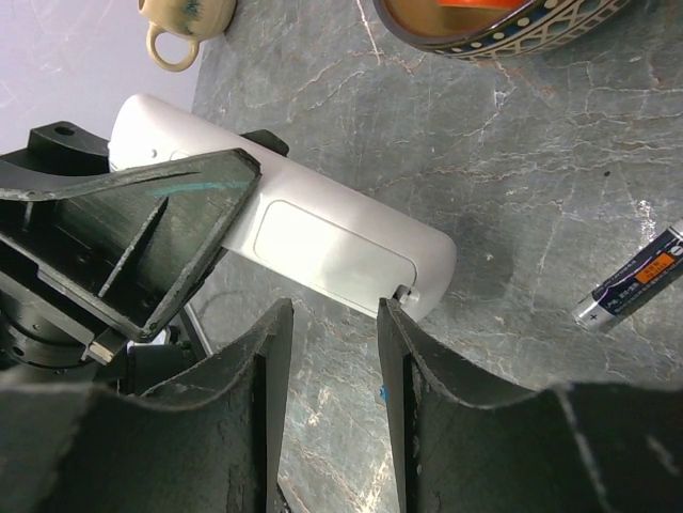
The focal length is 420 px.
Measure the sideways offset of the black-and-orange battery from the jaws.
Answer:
right: 9.1 cm
